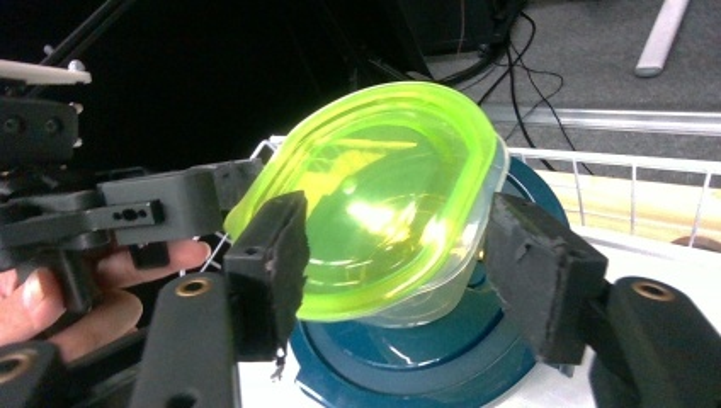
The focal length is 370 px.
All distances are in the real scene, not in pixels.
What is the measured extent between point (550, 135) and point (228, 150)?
3.847 feet

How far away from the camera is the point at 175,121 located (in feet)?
3.710

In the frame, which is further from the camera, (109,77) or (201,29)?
(201,29)

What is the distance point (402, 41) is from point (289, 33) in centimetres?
45.8

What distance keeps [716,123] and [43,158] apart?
1.548 m

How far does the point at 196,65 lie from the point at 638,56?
158.4 centimetres

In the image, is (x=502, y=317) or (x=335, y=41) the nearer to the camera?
(x=502, y=317)

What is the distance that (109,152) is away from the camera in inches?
39.85

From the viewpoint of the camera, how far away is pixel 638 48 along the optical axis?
1.406 m

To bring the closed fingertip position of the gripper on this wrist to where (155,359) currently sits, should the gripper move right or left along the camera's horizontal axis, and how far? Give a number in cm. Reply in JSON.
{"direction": "left", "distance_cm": 3.8}

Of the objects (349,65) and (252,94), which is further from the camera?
(349,65)

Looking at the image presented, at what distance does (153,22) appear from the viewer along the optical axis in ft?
3.421

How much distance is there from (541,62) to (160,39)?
1.479m

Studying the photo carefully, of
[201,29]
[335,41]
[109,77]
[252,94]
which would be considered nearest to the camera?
[109,77]

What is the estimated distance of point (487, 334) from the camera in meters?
0.153

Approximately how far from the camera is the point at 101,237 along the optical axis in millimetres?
140

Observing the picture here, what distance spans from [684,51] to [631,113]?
328 millimetres

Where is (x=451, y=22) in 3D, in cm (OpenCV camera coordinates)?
(39.7, -78.3, 159.4)

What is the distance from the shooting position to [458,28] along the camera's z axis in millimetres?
1607

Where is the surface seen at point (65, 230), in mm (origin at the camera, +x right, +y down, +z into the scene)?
(-106, 10, 132)

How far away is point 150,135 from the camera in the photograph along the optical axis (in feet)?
3.549

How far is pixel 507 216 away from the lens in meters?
0.088

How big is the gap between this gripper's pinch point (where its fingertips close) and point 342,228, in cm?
4.3

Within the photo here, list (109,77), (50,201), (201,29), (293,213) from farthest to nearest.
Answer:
(201,29) > (109,77) > (50,201) > (293,213)

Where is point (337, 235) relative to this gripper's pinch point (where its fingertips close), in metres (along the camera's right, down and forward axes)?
(-0.018, 0.006, 0.038)

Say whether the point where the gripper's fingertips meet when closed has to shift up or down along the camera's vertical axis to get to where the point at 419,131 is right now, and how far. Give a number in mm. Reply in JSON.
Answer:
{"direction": "up", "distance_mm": 37}

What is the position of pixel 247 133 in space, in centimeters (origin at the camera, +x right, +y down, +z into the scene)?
(-40.2, -25.1, 132.1)
